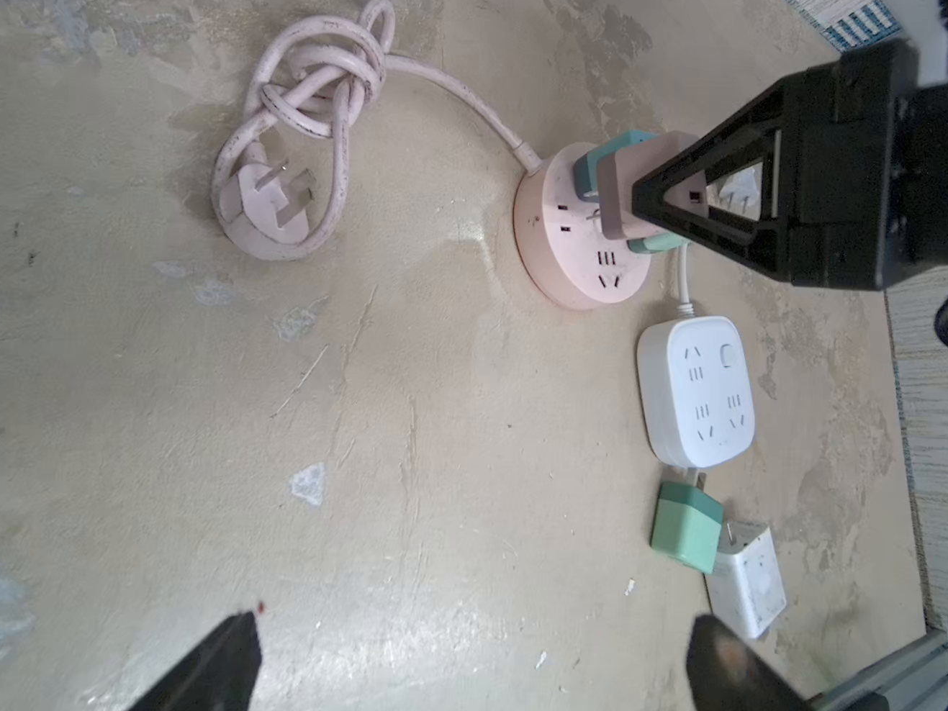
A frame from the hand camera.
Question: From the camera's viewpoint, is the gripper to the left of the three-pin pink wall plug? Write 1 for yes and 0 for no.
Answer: 0

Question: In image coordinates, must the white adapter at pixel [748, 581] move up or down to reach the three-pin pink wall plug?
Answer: Up.

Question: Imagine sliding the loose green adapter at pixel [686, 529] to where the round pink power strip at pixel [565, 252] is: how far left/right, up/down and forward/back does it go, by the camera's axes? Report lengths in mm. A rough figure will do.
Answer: Left: 87 mm; up: 170 mm; back: 31 mm.

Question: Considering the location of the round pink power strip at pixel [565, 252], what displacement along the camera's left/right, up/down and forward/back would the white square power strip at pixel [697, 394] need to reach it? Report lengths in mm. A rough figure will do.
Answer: Left: 103 mm; up: 89 mm; back: 50 mm.

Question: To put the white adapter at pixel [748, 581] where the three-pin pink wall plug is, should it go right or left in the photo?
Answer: Left.

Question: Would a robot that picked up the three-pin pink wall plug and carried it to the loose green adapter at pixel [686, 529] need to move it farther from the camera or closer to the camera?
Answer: Farther.

